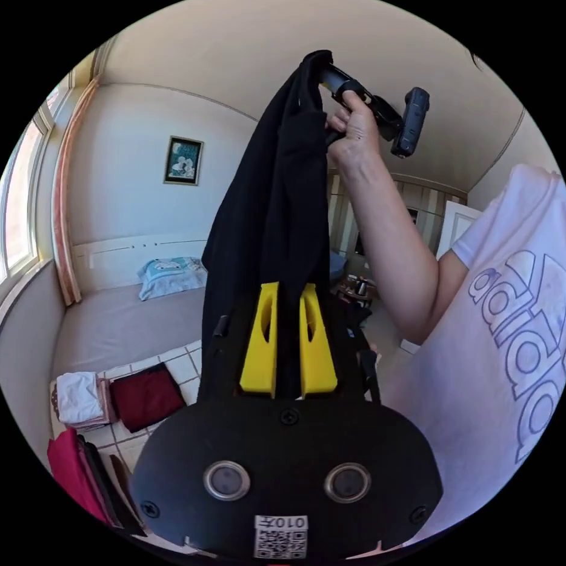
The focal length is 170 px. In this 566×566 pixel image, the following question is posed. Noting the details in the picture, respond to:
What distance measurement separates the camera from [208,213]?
236.0 centimetres

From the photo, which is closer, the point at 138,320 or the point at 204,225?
the point at 138,320

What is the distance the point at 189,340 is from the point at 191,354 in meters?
0.159

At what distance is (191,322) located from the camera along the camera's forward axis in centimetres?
130.4

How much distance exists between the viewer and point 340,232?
4.744 meters

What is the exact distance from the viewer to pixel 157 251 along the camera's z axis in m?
1.899

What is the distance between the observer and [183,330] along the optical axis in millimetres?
1180

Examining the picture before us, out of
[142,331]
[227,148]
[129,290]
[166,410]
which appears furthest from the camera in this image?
[227,148]

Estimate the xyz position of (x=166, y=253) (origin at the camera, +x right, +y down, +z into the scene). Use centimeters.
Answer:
(-160.7, -41.9, 199.5)

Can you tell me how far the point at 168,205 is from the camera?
1.860 metres

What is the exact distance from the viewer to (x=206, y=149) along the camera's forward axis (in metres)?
1.911

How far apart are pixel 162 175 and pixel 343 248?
4.687m

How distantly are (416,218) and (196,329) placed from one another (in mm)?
5078

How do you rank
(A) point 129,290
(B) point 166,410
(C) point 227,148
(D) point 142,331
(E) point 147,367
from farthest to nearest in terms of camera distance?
(C) point 227,148 > (A) point 129,290 > (D) point 142,331 > (E) point 147,367 > (B) point 166,410

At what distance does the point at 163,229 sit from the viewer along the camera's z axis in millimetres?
1916

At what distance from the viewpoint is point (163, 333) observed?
1089 millimetres

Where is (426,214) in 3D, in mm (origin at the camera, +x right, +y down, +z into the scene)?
(3616, -1726, 3136)

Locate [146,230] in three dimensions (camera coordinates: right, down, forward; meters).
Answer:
(-1.795, -0.697, 1.738)

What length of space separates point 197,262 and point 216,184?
1.258 metres

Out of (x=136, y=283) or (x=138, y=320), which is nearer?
(x=138, y=320)

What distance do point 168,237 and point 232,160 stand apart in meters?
1.609

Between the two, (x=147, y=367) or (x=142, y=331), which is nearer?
(x=147, y=367)

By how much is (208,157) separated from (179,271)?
1751 millimetres
